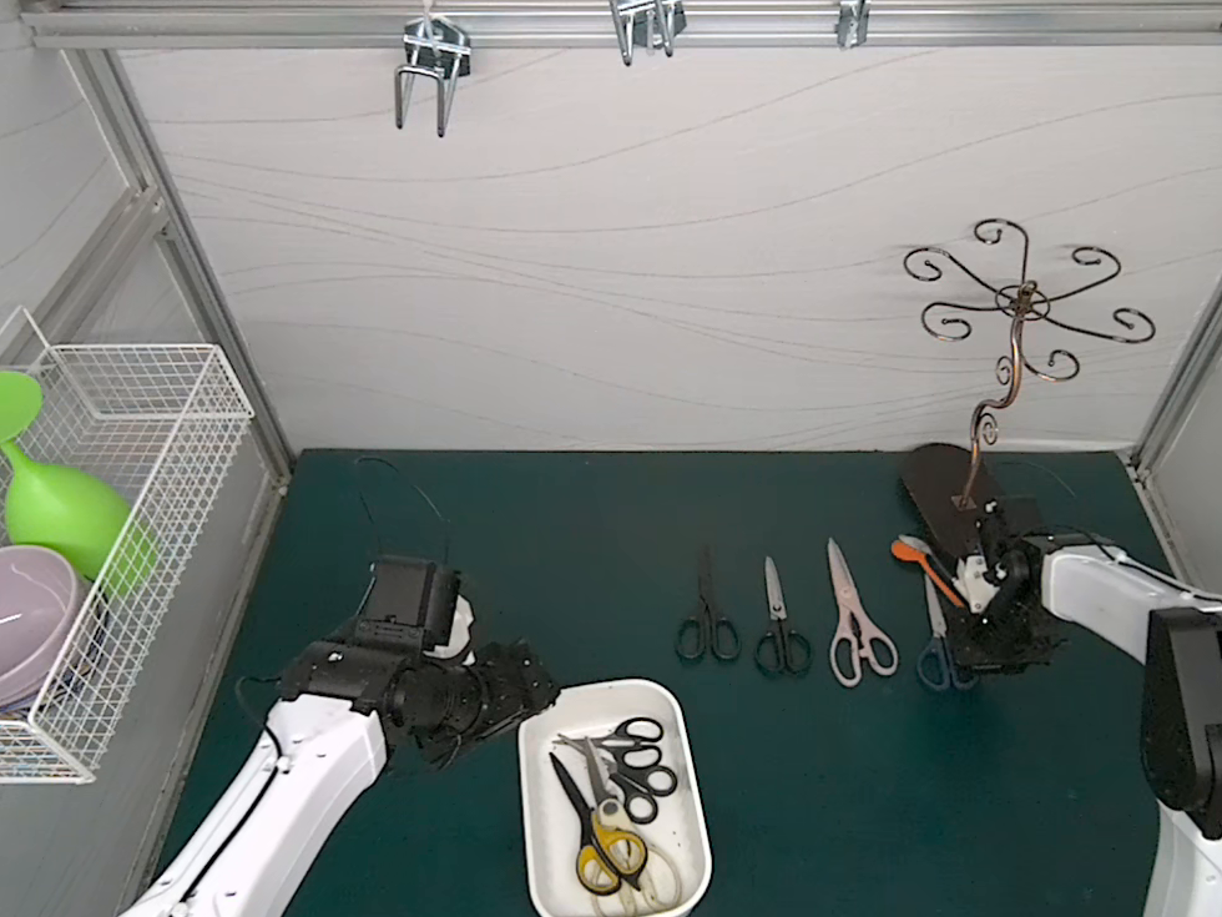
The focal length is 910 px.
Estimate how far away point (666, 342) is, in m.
1.143
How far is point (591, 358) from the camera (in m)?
1.140
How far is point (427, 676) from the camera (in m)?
0.624
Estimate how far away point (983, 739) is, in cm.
99.8
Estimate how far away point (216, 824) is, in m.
0.483
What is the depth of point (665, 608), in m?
1.079
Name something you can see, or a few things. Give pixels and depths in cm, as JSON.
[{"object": "black handled steel scissors", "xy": [784, 649], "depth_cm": 103.3}, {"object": "pink scissors", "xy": [861, 645], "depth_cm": 104.5}, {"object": "large black scissors", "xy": [712, 633], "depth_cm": 106.1}, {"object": "brown metal hook stand", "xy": [958, 492], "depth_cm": 116.2}]
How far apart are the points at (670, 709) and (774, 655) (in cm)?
16.9
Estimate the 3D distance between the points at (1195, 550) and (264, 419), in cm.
122.5
